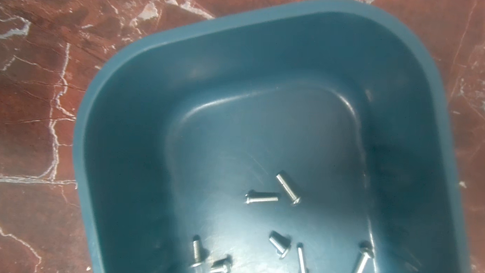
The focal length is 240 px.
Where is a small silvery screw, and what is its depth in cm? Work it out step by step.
Pixel: (280, 176)
Opposite edges: (279, 173), (298, 203)
Size in pixels = sqrt((298 - 279)^2 + (203 - 173)^2) = 36 px
True size ≈ 2.4 cm
Depth = focal length * true size / size in pixels = 240 * 2.4 / 36 = 16.0 cm
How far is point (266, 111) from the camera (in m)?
0.165
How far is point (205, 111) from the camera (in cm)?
16.6
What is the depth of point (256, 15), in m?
0.101
